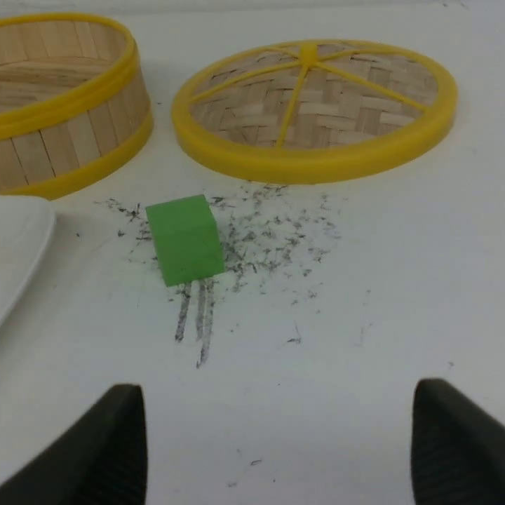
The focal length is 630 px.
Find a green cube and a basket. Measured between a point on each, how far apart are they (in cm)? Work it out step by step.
Green cube: pixel (182, 219), depth ≈ 34.8 cm
Basket: pixel (38, 65), depth ≈ 58.0 cm
Gap in the image plane ≈ 22.0 cm
Depth gap = 58.0 - 34.8 = 23.2 cm
Distance = sqrt(gap in the image plane^2 + depth gap^2) = sqrt(22.0^2 + 23.2^2) = 32.0 cm
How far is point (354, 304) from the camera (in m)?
0.331
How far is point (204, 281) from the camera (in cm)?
35.8
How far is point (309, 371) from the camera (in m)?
0.298
